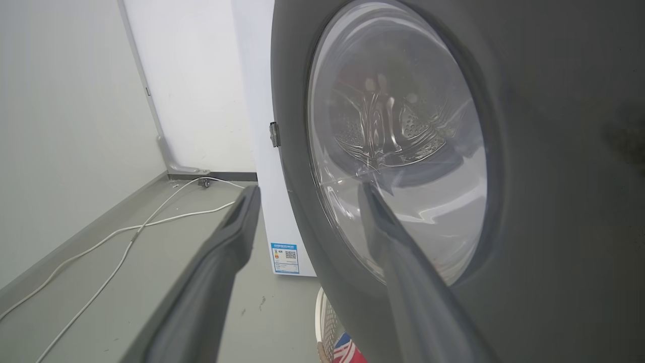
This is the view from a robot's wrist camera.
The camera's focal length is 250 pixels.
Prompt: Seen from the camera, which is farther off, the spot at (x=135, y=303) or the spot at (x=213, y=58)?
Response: the spot at (x=213, y=58)

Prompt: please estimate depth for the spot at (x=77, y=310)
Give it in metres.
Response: 0.646 m

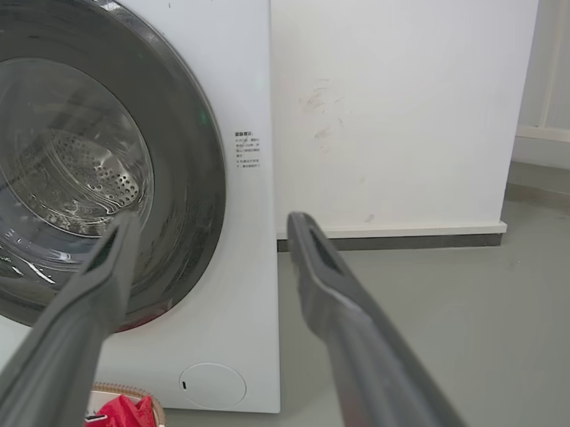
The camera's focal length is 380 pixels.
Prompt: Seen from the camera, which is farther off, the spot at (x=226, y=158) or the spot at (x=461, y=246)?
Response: the spot at (x=461, y=246)

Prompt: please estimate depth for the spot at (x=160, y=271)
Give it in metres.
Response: 0.484 m

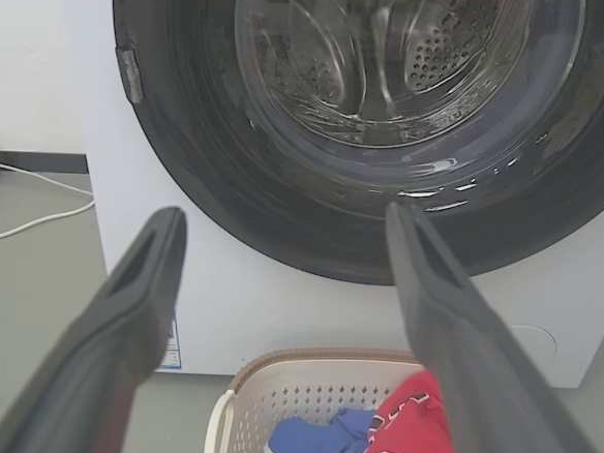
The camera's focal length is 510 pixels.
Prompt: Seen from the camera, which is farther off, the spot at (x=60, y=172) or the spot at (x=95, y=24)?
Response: the spot at (x=60, y=172)

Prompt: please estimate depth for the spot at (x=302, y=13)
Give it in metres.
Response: 0.468 m

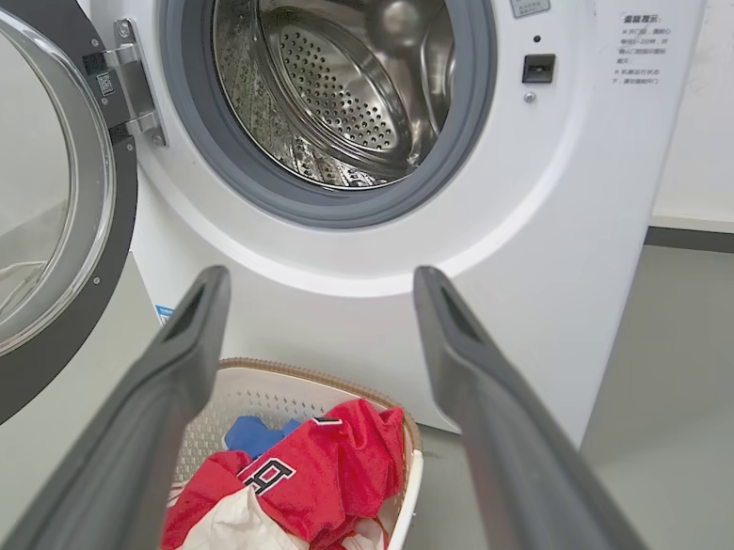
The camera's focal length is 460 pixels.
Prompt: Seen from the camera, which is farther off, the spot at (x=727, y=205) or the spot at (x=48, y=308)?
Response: the spot at (x=727, y=205)

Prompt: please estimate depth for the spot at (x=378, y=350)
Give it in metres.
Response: 0.589 m

